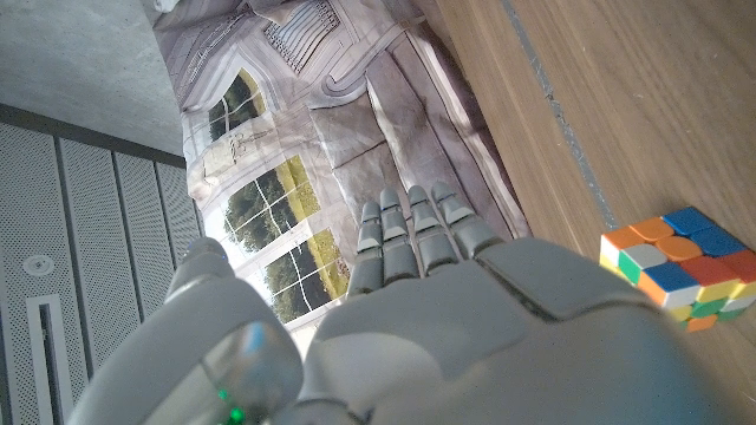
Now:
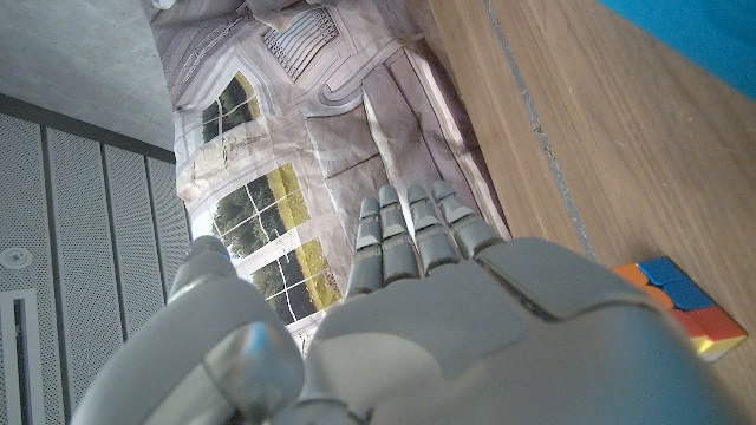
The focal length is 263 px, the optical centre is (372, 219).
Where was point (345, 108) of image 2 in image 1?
[349, 97]
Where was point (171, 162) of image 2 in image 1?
[180, 166]
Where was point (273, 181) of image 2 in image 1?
[282, 174]
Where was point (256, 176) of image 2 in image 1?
[265, 170]
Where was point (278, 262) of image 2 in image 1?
[290, 254]
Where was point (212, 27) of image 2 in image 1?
[213, 26]
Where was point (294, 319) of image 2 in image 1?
[310, 309]
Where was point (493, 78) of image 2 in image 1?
[500, 51]
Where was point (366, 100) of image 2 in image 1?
[370, 88]
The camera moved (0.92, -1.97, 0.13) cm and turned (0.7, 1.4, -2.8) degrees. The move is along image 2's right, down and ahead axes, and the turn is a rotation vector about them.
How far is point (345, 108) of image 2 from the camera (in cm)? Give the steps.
In image 1: (349, 97)
Lens distortion: small, but non-square pixels can throw off triangulation
Depth ≈ 71.0 cm
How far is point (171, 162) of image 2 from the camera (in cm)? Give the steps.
In image 1: (180, 166)
Lens distortion: small
With the camera's turn undone = (180, 166) rotated by (-0.7, -1.4, 2.8) degrees = (173, 159)
Shift in y = 159 - 162 = -3 px, too small to triangulate
Depth ≈ 154.0 cm
